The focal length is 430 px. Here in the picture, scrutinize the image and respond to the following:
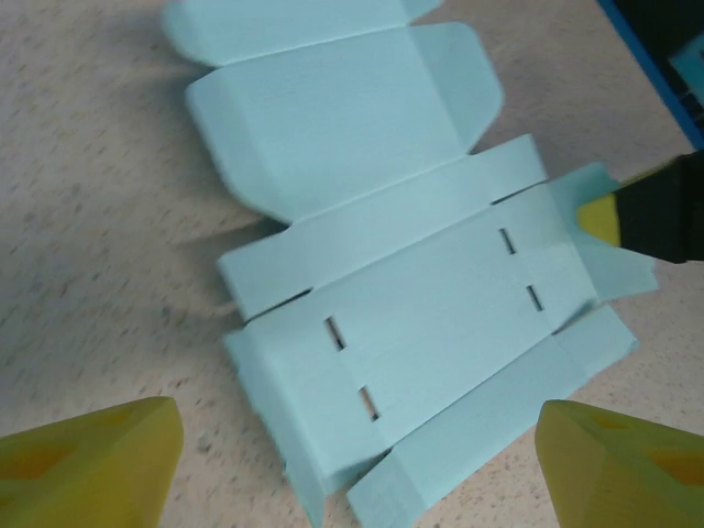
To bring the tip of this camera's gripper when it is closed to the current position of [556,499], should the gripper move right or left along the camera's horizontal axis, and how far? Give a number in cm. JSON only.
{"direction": "right", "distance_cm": 4.0}

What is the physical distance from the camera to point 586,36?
543mm

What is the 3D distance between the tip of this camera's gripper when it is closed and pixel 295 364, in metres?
0.138

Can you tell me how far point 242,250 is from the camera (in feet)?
0.739

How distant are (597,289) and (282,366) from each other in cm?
23.6

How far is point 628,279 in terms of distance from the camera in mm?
297

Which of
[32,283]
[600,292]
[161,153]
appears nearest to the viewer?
[32,283]

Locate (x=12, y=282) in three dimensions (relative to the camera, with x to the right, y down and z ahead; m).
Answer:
(-0.165, 0.009, 0.206)

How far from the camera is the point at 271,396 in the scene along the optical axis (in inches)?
8.65

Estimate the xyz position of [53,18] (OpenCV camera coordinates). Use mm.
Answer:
(-188, -154, 267)

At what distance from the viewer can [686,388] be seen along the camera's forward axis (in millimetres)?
363

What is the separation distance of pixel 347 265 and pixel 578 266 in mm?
179

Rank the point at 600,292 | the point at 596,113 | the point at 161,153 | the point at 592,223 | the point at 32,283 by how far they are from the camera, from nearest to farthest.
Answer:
the point at 32,283, the point at 161,153, the point at 592,223, the point at 600,292, the point at 596,113

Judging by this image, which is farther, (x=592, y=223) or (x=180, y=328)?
(x=592, y=223)

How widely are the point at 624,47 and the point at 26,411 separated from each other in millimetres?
732

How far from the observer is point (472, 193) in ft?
0.960

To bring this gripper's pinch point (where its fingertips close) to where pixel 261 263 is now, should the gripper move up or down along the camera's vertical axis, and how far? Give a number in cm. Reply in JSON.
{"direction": "up", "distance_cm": 3.4}

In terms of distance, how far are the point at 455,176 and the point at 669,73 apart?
53.2 cm

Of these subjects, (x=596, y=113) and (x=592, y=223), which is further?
(x=596, y=113)

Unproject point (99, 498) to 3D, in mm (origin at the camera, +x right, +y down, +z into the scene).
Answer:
(-39, 37, 66)

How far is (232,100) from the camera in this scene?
0.232 meters

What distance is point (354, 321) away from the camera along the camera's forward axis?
24.5 cm

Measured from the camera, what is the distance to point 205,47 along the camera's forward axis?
9.05 inches

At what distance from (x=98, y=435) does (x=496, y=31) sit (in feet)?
1.717

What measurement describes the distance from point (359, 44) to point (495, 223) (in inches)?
5.89

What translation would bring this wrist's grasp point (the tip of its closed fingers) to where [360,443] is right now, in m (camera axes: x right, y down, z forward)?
(0.003, 0.063, 0.136)

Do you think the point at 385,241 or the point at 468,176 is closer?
the point at 385,241
